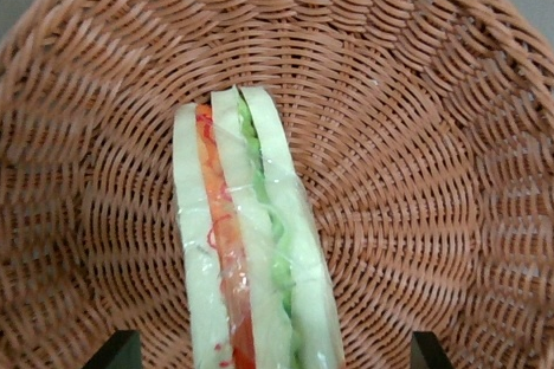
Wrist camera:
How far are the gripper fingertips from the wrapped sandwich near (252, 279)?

2.4 cm

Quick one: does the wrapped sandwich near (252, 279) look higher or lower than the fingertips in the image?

higher

